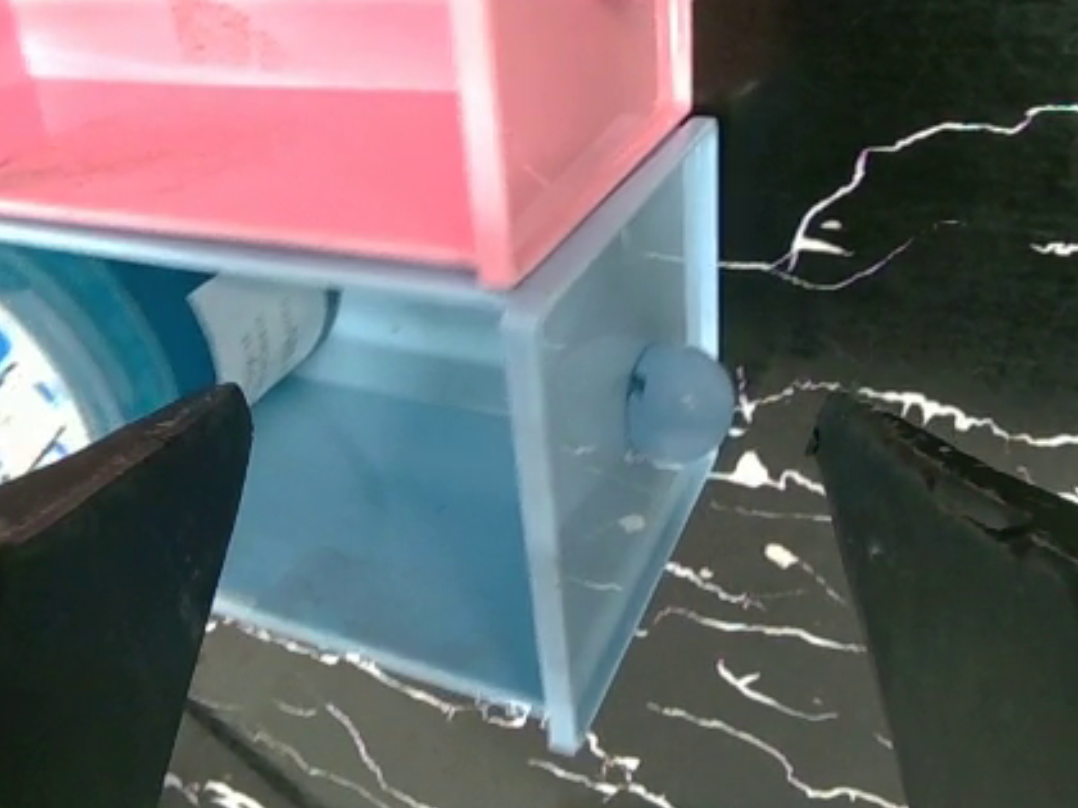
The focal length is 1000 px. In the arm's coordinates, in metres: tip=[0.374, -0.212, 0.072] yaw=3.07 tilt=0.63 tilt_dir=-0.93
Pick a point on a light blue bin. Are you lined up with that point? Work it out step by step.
Light blue bin: at (468, 504)
Spot straight below the gripper: (662, 286)
Gap right in the image ≈ -0.026 m
Gap up in the image ≈ -0.039 m
Image right, in the arm's axes = (cos(yaw), sin(yaw)) = (cos(3.07), sin(3.07)) = (-0.997, 0.072)
Image up, in the arm's axes = (-sin(yaw), cos(yaw)) = (-0.072, -0.997)
Move = gap right × image right + gap up × image up = -0.026 × (-0.997, 0.072) + (-0.039) × (-0.072, -0.997) = (0.029, 0.037) m
New position = tip + move = (0.374, -0.212) + (0.029, 0.037) = (0.403, -0.175) m
Length of the move = √(0.029² + 0.037²) = 0.047 m
Lined up (within 0.02 m)? 0.047 ≥ 0.02, so no
